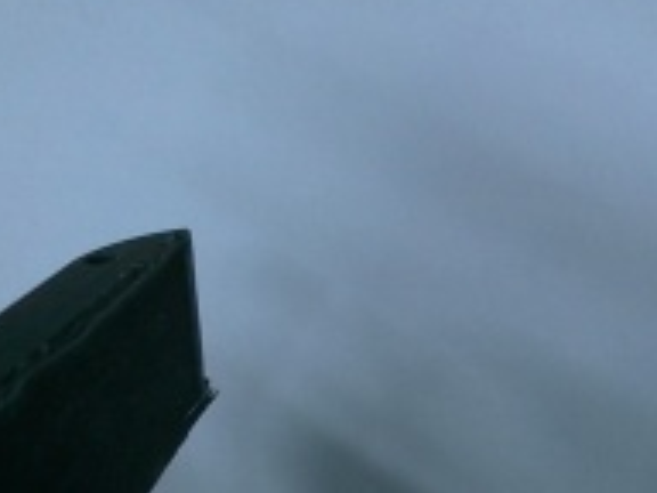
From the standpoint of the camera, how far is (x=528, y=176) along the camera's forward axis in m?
0.142

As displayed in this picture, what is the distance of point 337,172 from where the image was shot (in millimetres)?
151

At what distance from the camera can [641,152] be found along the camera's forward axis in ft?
0.450

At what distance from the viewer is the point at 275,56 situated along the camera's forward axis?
163mm

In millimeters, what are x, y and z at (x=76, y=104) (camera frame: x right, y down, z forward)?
(-52, -31, 172)

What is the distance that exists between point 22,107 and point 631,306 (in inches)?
5.23

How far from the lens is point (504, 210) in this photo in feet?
0.461

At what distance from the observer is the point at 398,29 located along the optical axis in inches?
6.33

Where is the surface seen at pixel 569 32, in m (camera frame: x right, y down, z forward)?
(0.051, -0.046, 0.150)

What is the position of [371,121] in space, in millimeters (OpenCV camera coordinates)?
(9, -26, 154)

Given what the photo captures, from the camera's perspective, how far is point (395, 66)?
158 millimetres

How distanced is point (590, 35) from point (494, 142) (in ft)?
0.106

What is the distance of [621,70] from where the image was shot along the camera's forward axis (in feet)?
0.472

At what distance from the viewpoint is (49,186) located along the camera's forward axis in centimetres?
16.4
